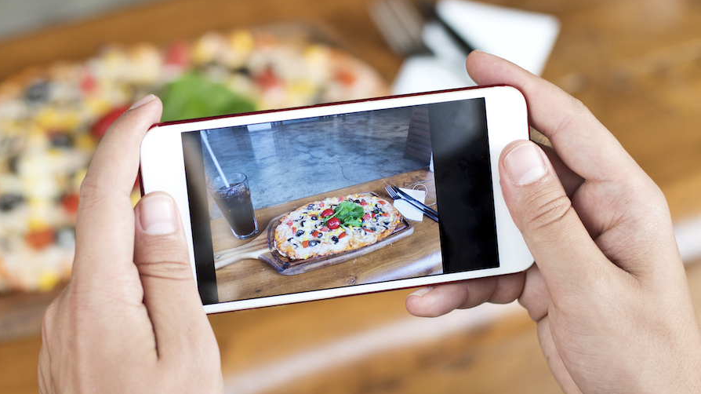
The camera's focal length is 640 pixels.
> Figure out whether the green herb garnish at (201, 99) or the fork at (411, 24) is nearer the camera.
the green herb garnish
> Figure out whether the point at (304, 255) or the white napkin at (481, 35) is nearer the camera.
the point at (304, 255)
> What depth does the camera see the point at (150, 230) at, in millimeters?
about 339 mm
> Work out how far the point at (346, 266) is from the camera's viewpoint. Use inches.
about 14.5 in
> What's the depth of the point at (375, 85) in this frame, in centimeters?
about 52.9 cm
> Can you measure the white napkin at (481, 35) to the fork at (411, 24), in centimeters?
about 5.9 cm
